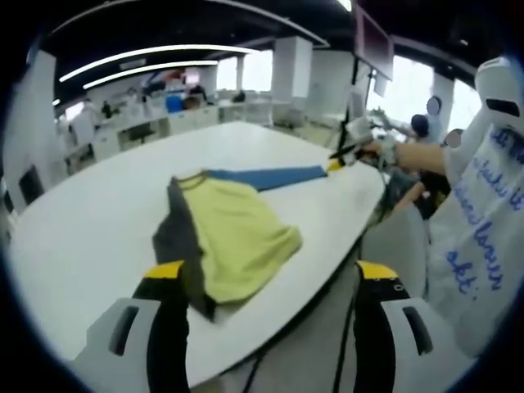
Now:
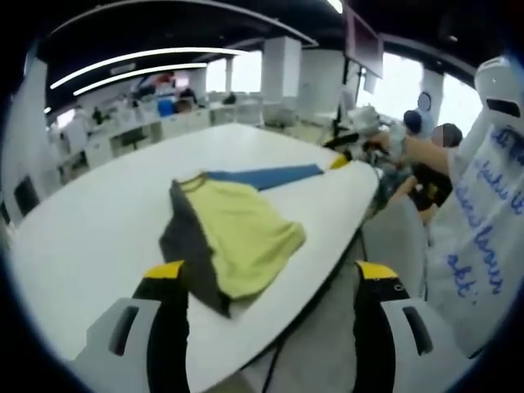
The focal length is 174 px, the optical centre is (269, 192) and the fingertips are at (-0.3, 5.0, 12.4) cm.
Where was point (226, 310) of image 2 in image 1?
[211, 315]
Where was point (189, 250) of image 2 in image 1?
[181, 250]
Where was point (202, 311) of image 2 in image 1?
[191, 313]
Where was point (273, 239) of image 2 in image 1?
[267, 243]
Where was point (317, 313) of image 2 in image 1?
[313, 318]
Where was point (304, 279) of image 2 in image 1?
[296, 287]
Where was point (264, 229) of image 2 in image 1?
[260, 232]
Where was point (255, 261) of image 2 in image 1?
[246, 265]
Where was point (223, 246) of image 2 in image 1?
[215, 248]
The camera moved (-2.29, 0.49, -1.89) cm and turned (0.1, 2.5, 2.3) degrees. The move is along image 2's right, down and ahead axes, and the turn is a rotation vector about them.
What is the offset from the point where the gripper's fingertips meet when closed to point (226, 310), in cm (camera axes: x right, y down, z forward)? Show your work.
In image 1: (211, 315)
Lens distortion: too large to triangulate
Estimated depth ≈ 23.3 cm
Right of the camera ≈ -7.0 cm
Down from the camera ≈ 19.6 cm
Offset = (right, down, depth) - fingertips = (-7.0, 19.6, 23.3) - (-0.3, 5.0, 12.4) = (-6.7, 14.6, 10.9) cm
Would closing now pinch that exact spot? no
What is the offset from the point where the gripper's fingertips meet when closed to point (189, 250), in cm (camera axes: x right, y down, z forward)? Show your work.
In image 1: (181, 250)
Lens distortion: too large to triangulate
Estimated depth ≈ 31.8 cm
Right of the camera ≈ -16.4 cm
Down from the camera ≈ 12.0 cm
Offset = (right, down, depth) - fingertips = (-16.4, 12.0, 31.8) - (-0.3, 5.0, 12.4) = (-16.1, 7.0, 19.4) cm
Would closing now pinch that exact spot? no
